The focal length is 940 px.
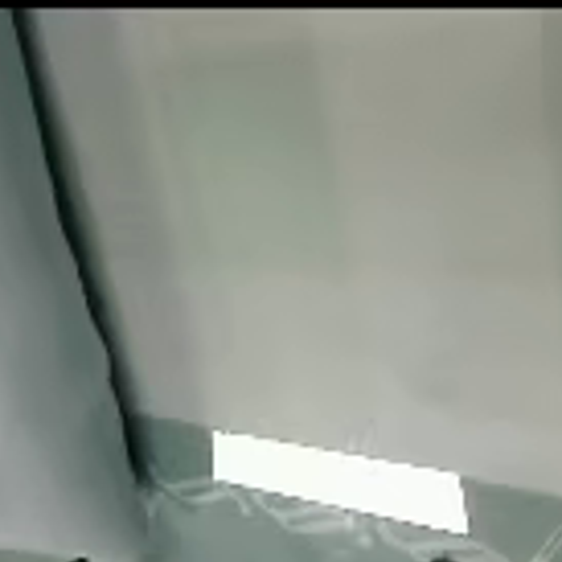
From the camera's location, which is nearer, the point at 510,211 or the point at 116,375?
the point at 510,211

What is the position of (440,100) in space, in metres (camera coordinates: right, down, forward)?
(0.025, -0.027, 0.151)

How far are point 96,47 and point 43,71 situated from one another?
0.019 m

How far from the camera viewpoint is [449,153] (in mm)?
153

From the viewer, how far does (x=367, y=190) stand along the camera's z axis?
0.165 meters

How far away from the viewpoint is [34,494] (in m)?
0.241

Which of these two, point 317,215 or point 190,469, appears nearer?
point 317,215

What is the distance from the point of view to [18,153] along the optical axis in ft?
0.681

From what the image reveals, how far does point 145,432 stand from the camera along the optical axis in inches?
9.15

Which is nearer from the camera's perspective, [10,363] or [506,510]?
[506,510]

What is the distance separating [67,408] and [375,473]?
3.21 inches

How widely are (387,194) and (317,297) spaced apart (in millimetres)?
28

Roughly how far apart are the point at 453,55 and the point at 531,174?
0.021 m

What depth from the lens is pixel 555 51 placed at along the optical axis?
0.138m

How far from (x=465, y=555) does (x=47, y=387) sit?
0.107 metres

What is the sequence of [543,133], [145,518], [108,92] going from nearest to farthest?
[543,133] < [108,92] < [145,518]

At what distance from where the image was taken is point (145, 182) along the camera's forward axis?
0.644 feet

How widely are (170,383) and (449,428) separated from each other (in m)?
0.073

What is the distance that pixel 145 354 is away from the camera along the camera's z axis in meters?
0.220

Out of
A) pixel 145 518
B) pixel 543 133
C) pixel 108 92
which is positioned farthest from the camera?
pixel 145 518

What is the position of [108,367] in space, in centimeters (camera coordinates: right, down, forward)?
(-4.3, 2.1, 23.1)

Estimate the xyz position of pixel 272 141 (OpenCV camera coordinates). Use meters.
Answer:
(-0.002, -0.025, 0.173)

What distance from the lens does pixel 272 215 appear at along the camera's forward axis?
0.180 meters
